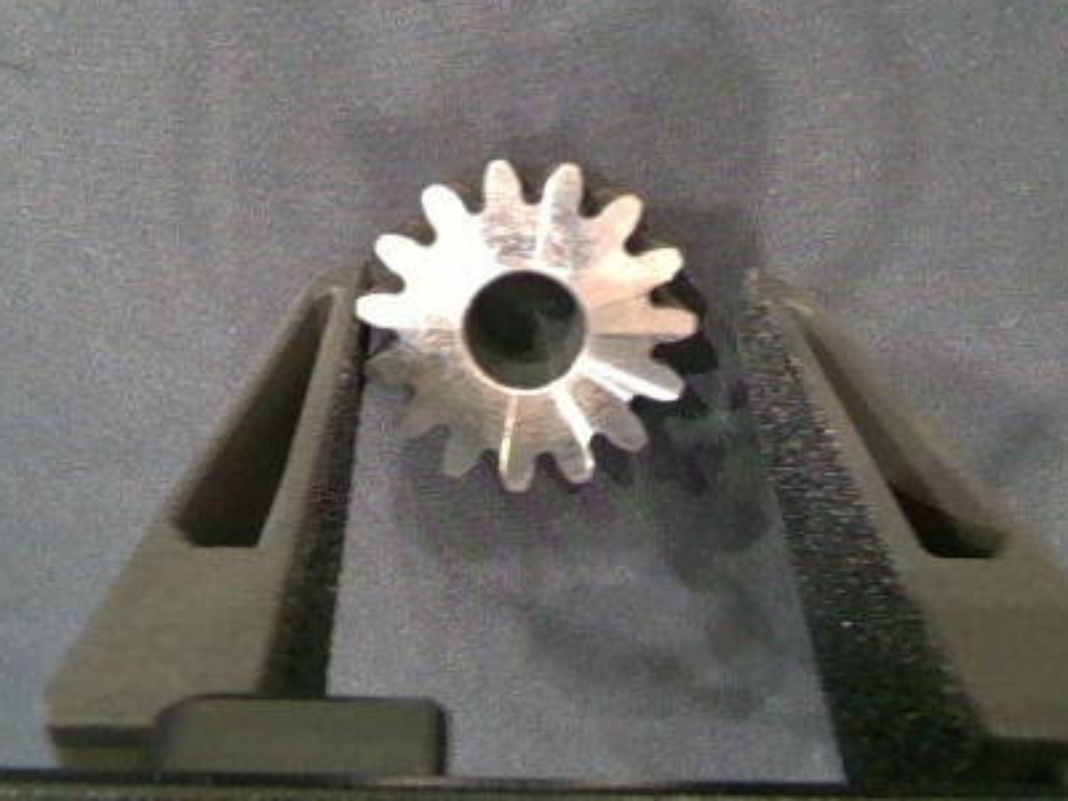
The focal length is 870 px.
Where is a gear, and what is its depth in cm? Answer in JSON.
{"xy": [492, 383], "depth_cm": 11.2}
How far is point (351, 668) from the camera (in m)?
0.15
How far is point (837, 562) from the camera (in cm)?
8.7
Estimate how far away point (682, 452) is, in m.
0.14
